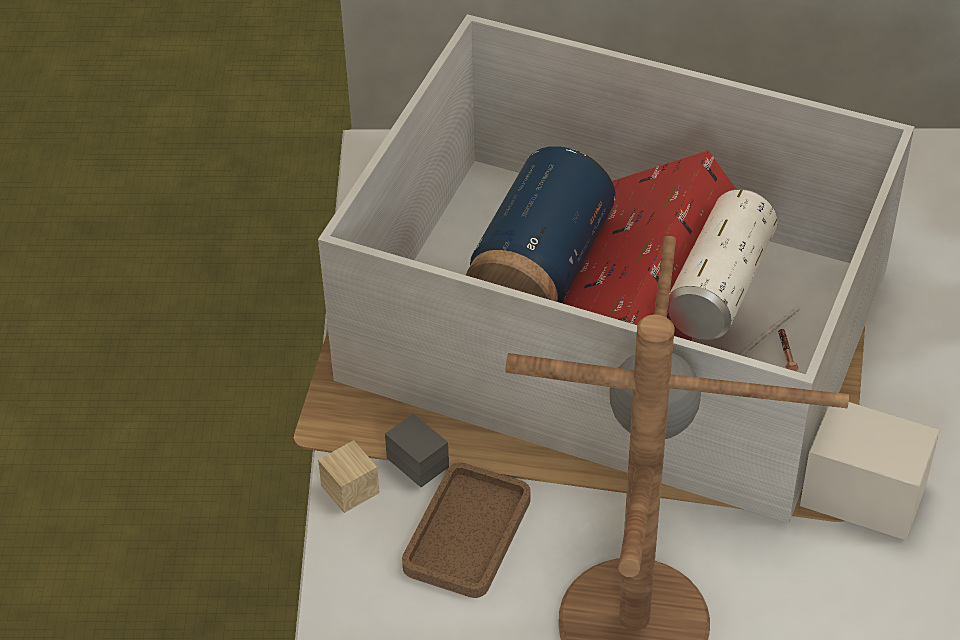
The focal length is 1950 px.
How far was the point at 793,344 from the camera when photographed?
166.5 cm

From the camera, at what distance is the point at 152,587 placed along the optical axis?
8.637 feet

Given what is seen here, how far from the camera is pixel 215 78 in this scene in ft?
10.970

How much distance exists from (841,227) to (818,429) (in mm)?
256

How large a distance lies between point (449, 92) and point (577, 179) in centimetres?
18.9

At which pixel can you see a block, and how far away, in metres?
(348, 476), 1.541 metres

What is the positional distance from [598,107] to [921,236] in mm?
318

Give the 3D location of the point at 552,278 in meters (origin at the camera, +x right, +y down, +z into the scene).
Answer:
(0.057, -0.033, 1.527)

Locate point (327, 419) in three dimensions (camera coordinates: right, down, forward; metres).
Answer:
(-0.127, 0.083, 1.622)

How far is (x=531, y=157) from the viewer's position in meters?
1.605

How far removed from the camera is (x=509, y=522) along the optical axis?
5.037ft

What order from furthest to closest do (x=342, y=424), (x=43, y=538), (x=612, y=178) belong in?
(x=43, y=538) → (x=612, y=178) → (x=342, y=424)

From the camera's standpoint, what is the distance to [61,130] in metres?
3.260

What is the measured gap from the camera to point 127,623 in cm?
259.4

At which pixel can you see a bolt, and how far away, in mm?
(787, 351), 1650 mm

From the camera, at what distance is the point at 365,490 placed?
5.110ft

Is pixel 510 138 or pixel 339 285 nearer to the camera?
pixel 339 285

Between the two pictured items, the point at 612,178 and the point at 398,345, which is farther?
the point at 612,178

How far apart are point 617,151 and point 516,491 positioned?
35.3 centimetres
